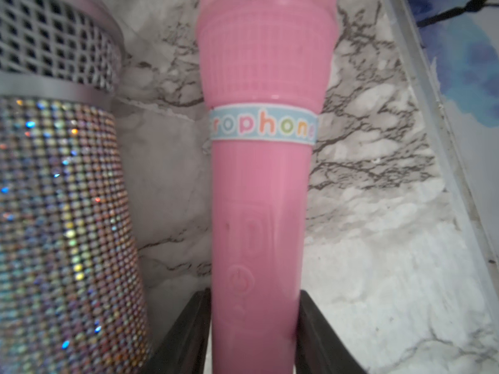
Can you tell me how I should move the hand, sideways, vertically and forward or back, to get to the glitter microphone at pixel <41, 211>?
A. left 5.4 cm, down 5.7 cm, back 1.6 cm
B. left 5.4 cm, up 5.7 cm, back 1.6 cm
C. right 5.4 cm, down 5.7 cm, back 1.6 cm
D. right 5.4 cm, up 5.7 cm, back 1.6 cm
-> B.
